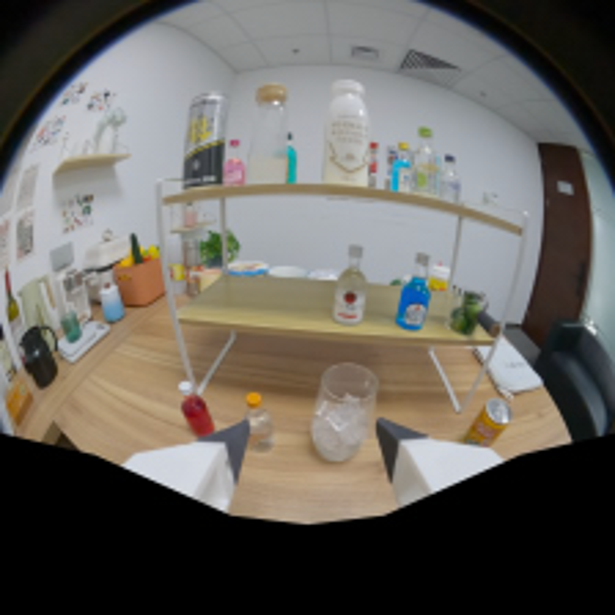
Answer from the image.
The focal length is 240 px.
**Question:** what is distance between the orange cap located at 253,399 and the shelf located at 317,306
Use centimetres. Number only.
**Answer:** 16.3

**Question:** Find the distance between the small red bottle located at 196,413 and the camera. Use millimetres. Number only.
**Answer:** 278

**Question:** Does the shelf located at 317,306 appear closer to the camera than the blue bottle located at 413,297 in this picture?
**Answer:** No.

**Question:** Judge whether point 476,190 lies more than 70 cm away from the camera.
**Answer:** Yes.

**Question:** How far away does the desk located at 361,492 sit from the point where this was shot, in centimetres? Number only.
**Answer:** 23.1

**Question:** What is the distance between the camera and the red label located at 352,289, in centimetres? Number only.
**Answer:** 28.2

